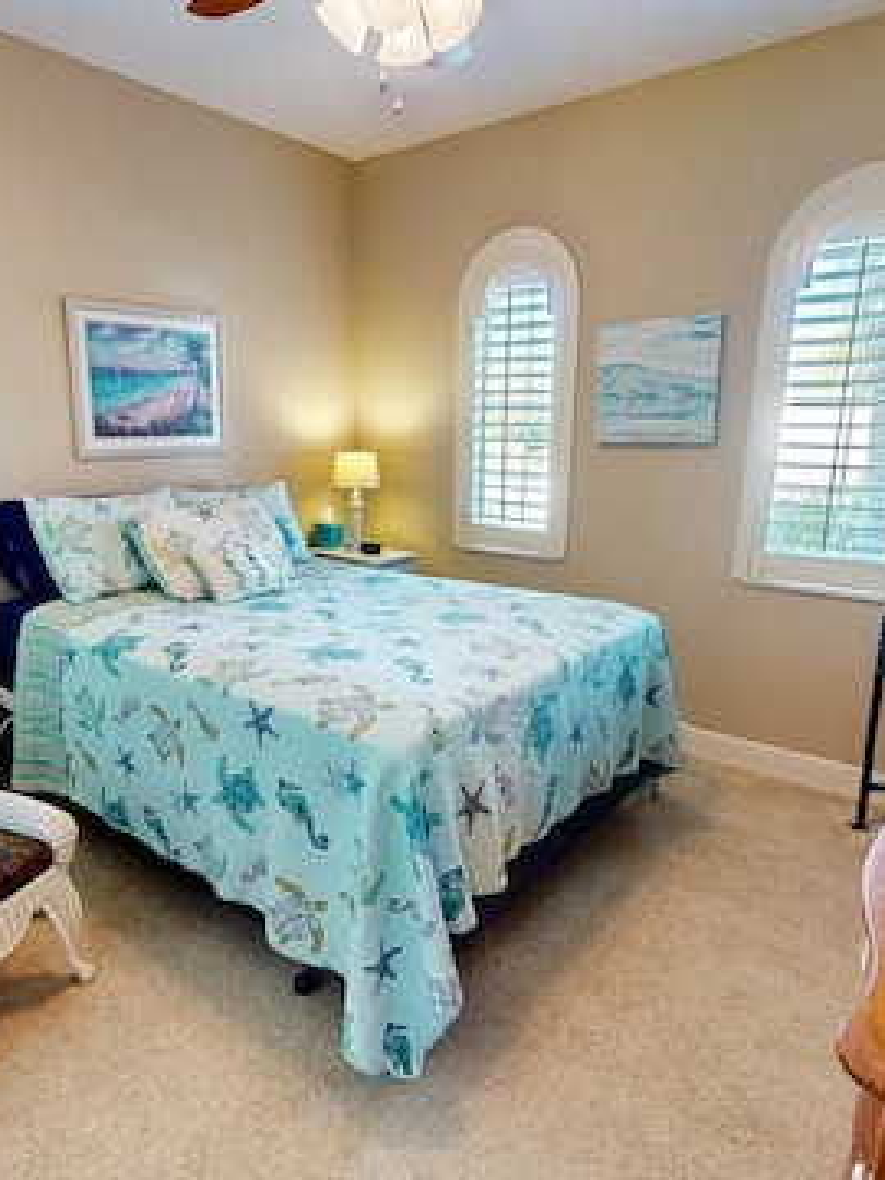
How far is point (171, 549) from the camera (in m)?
2.914
